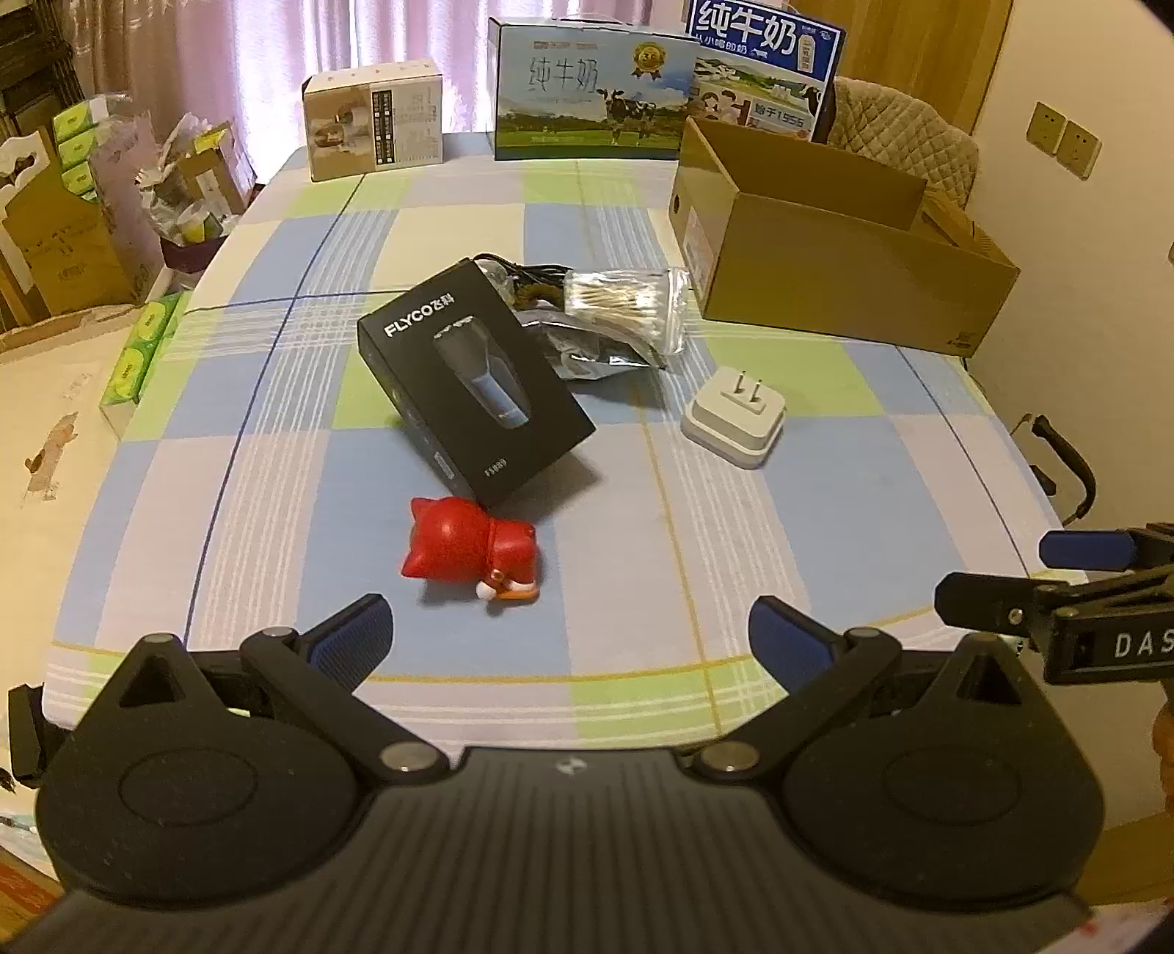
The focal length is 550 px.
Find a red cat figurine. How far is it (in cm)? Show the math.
Pixel: (458, 544)
Endpoints: (412, 531), (536, 568)
Apparent size = sqrt((536 - 412)^2 + (568 - 531)^2) = 129 px
Actual size: about 6.7 cm
Distance = focal length * actual size / apparent size = 550 * 6.7 / 129 = 28.6 cm
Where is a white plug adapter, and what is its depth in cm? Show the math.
Pixel: (735, 415)
Endpoints: (697, 393), (776, 438)
Apparent size = sqrt((776 - 697)^2 + (438 - 393)^2) = 91 px
Actual size: about 6.2 cm
Distance = focal length * actual size / apparent size = 550 * 6.2 / 91 = 37.5 cm
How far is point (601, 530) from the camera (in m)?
0.326
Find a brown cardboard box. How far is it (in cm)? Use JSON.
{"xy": [792, 233], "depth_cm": 39.5}
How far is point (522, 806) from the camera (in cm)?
5.2
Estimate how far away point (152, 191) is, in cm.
80.1
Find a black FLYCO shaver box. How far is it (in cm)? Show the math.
Pixel: (462, 372)
Endpoints: (406, 427), (530, 339)
Apparent size = sqrt((530 - 406)^2 + (427 - 339)^2) = 152 px
Actual size: about 8.5 cm
Distance = focal length * actual size / apparent size = 550 * 8.5 / 152 = 30.8 cm
